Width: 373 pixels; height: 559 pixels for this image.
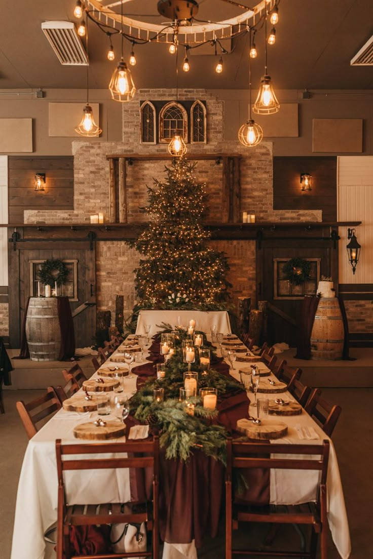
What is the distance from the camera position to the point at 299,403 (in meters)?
3.12

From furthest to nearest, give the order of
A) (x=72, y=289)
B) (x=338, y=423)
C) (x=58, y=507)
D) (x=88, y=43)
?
(x=72, y=289), (x=88, y=43), (x=338, y=423), (x=58, y=507)

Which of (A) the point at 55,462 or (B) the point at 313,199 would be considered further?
(B) the point at 313,199

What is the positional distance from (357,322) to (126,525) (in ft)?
25.2

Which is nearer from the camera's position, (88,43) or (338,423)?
(338,423)

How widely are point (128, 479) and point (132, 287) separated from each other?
276 inches

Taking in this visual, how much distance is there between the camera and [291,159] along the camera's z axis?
368 inches

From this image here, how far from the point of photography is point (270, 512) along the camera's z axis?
2426mm

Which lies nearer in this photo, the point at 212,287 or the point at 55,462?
the point at 55,462

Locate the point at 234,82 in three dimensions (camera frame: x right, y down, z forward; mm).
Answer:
(935, -3804, 8992)

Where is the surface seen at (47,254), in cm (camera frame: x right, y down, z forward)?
(-276, -50, 927)

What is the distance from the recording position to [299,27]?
683cm

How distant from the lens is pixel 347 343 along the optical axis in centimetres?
746

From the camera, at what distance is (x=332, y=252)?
30.5ft

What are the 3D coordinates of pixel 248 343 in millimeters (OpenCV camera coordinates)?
(769, 794, 5762)

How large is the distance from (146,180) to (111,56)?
5.45 m

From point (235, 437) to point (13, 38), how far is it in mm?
7144

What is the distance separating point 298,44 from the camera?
7.40 m

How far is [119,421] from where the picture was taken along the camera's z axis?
2.66m

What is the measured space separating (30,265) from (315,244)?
5709mm

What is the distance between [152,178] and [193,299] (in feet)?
9.10

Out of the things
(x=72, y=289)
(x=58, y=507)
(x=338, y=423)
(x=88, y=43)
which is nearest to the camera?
(x=58, y=507)

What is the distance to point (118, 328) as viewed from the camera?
338 inches
